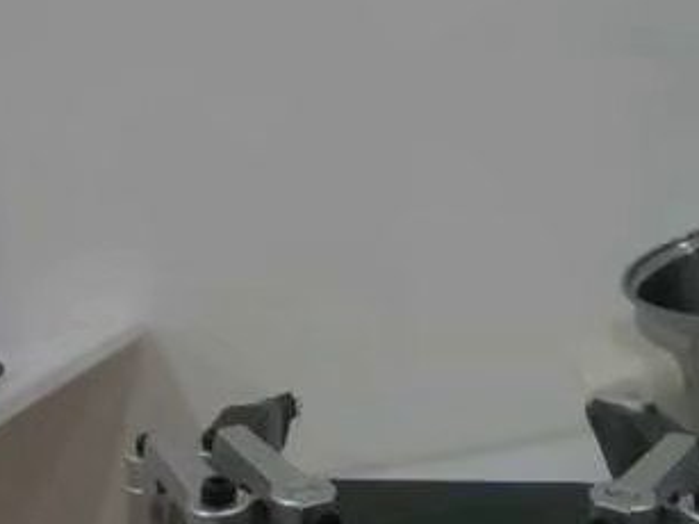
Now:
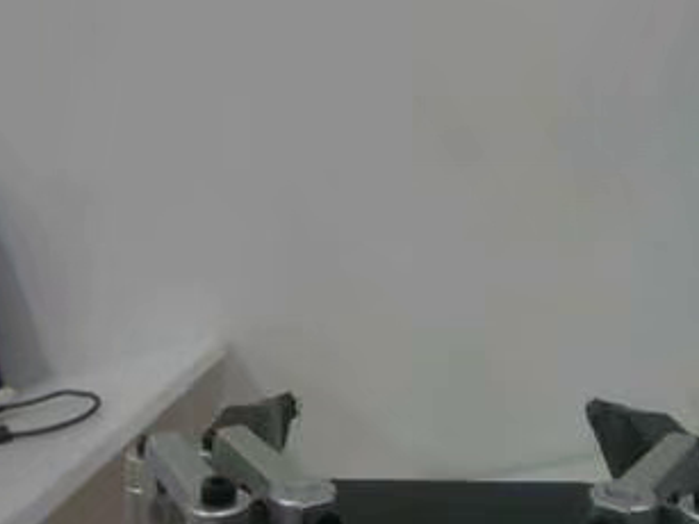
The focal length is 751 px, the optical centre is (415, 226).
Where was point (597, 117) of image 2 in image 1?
[513, 117]
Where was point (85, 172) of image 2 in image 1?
[8, 147]
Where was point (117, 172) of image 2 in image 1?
[41, 148]
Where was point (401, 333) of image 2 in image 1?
[317, 320]
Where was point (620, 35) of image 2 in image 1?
[537, 40]
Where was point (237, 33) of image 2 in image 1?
[171, 17]
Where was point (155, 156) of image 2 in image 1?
[82, 134]
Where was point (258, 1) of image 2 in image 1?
out of view
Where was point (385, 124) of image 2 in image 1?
[311, 114]
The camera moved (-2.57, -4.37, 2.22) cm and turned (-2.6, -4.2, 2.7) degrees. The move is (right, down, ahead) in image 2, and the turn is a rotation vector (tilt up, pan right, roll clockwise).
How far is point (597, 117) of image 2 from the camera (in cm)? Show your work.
Same point in image 1: (513, 117)
Lens distortion: small
Without the rotation = (513, 117) rotated by (2.6, 4.2, -2.7) degrees = (564, 74)
Shift in y = 74 - 117 = -43 px
Pixels from centre = 74 - 226 = -152 px
Depth = (focal length × move down - pixels from centre × move ahead) / shift = (751 × (-4.37) - (-152) × 2.22) / (-43) = (-3281.87 - (-337.44)) / (-43) = -2944.43 / (-43) = 68.5 cm
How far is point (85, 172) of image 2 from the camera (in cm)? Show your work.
Same point in image 1: (8, 147)
Lens distortion: small
Without the rotation = (8, 147) rotated by (2.6, 4.2, -2.7) degrees = (71, 133)
Shift in y = 133 - 172 = -39 px
Pixels from centre = 133 - 226 = -93 px
Depth = (focal length × move down - pixels from centre × move ahead) / shift = (751 × (-4.37) - (-93) × 2.22) / (-39) = (-3281.87 - (-206.46)) / (-39) = -3075.41 / (-39) = 78.9 cm
